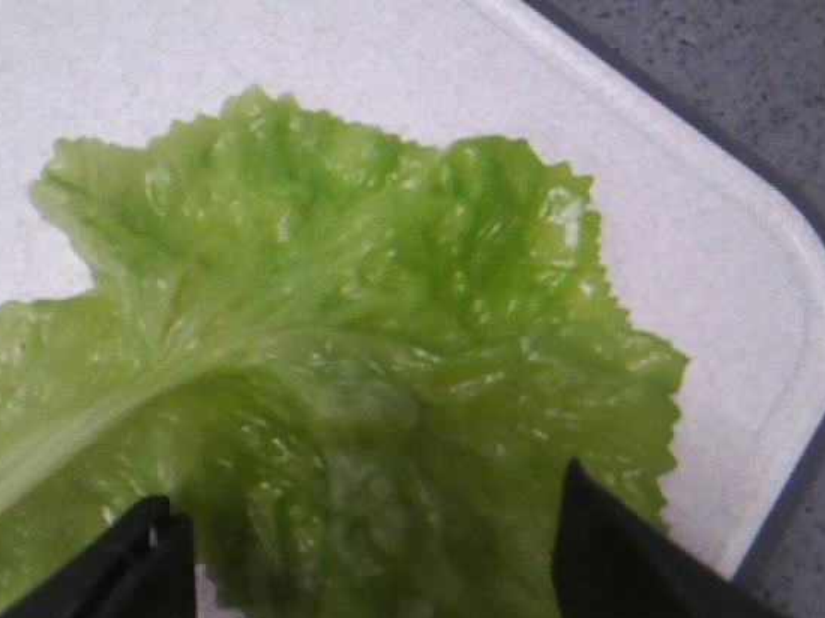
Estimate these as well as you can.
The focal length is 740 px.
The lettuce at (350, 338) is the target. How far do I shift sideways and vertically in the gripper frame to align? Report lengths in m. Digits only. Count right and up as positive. -0.004, 0.024
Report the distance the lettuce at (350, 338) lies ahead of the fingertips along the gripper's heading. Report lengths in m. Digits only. 0.030
